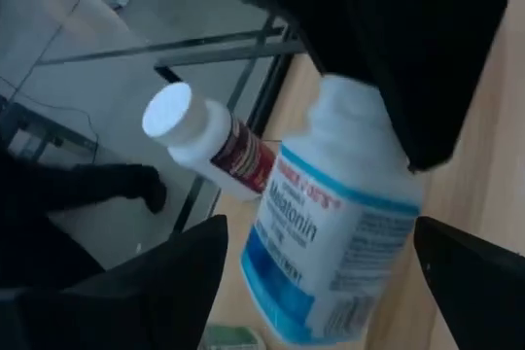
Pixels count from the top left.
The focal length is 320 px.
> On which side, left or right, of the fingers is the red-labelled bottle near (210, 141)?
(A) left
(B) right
(A) left
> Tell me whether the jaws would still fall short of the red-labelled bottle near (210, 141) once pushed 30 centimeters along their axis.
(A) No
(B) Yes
(A) No
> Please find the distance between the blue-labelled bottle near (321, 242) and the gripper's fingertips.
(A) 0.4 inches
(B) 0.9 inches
(B) 0.9 inches
